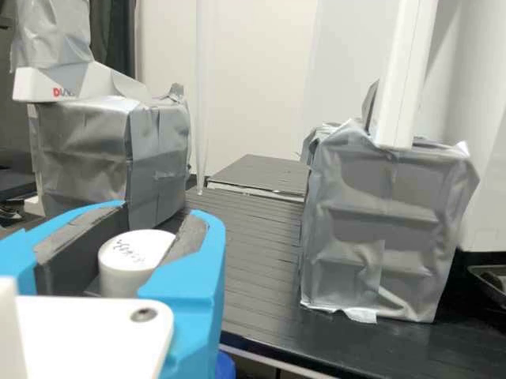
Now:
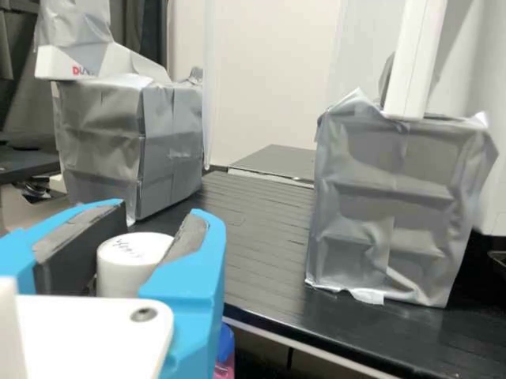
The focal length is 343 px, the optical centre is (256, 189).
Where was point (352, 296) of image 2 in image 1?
[346, 316]
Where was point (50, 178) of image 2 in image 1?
[25, 200]
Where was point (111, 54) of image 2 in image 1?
[92, 74]
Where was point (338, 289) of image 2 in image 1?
[333, 309]
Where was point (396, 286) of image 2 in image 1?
[387, 304]
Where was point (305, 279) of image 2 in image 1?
[300, 301]
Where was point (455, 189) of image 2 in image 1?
[440, 212]
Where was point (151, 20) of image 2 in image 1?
[118, 26]
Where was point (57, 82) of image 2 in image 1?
[36, 104]
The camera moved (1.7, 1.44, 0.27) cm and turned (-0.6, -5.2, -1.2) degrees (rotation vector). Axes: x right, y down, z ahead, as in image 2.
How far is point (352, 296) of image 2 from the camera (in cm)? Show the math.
Match in image 1: (346, 316)
Lens distortion: small
Corrected for the turn = (346, 316) rotated by (0.6, 5.2, 1.2) degrees = (377, 318)
Shift in x = 377 - 352 = 25 px
Pixels from centre = 377 - 256 = 121 px
Depth = (focal length * move right - pixels from centre * move ahead) / shift = (343 * 1.7 - 121 * 0.27) / 25 = (583.1 - 32.67) / 25 = 550.43 / 25 = 22.0 cm
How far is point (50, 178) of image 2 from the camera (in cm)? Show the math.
Match in image 1: (25, 200)
Lens distortion: small
Corrected for the turn = (25, 200) rotated by (0.6, 5.2, 1.2) degrees = (68, 192)
Shift in x = 68 - 50 = 18 px
Pixels from centre = 68 - 256 = -188 px
Depth = (focal length * move right - pixels from centre * move ahead) / shift = (343 * 1.7 - (-188) * 0.27) / 18 = (583.1 - (-50.76)) / 18 = 633.86 / 18 = 35.2 cm
